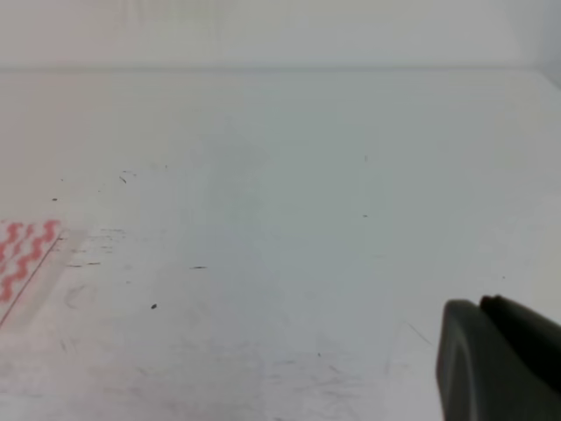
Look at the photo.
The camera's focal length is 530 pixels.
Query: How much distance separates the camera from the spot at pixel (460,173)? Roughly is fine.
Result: 20 in.
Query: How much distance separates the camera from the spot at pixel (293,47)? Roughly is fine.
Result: 29 in.
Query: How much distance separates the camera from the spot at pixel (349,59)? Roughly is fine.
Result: 29 in.
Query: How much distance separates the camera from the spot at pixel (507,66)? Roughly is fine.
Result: 29 in.
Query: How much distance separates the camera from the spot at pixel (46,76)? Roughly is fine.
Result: 28 in.
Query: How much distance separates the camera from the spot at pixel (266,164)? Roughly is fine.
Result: 20 in.
